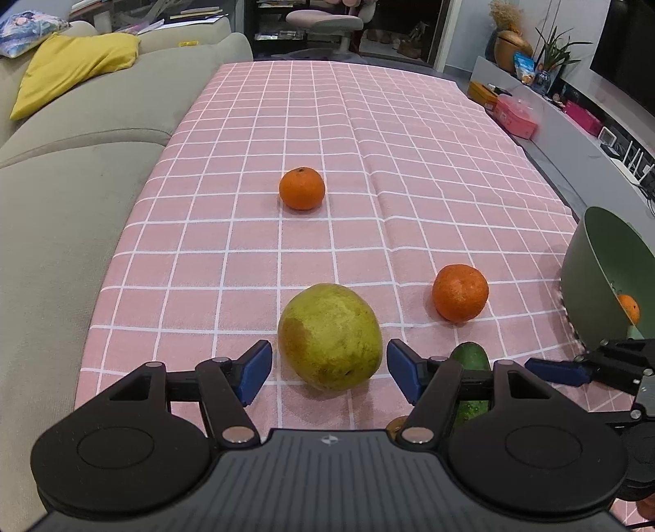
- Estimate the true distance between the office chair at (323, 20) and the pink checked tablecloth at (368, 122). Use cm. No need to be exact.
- ~152 cm.
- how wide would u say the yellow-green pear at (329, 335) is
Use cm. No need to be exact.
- ~7 cm.
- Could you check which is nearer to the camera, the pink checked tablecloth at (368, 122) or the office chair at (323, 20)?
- The pink checked tablecloth.
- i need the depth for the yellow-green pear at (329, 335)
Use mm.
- ~159 mm.
